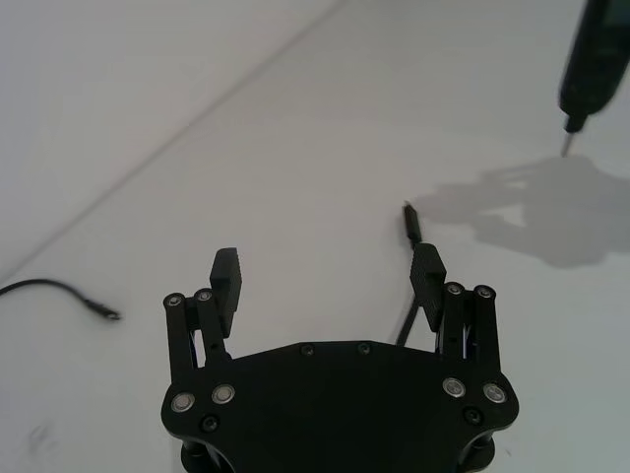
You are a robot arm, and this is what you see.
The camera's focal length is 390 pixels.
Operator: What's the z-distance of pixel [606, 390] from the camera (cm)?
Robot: 17.0 centimetres
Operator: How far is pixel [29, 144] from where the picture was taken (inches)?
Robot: 13.8 inches
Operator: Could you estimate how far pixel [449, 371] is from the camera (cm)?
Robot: 11.1 centimetres
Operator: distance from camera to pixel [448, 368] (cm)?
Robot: 11.2 centimetres
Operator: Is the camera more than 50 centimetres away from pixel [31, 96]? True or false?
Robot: False
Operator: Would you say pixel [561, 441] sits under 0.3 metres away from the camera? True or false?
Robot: True
